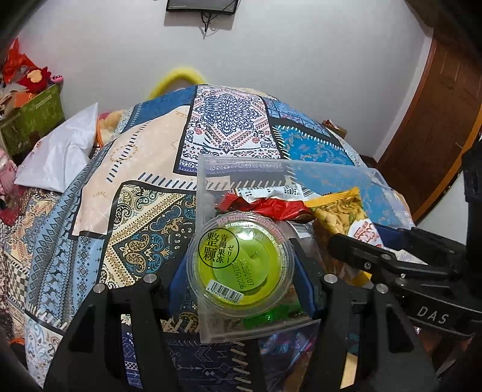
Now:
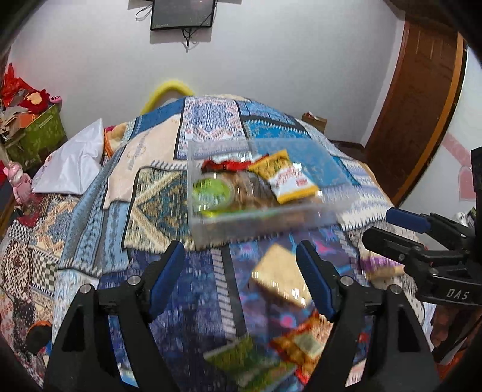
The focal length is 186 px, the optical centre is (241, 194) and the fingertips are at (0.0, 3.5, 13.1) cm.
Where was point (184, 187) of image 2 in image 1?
[187, 221]
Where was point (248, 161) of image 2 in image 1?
[300, 201]
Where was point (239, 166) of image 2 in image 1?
[286, 209]
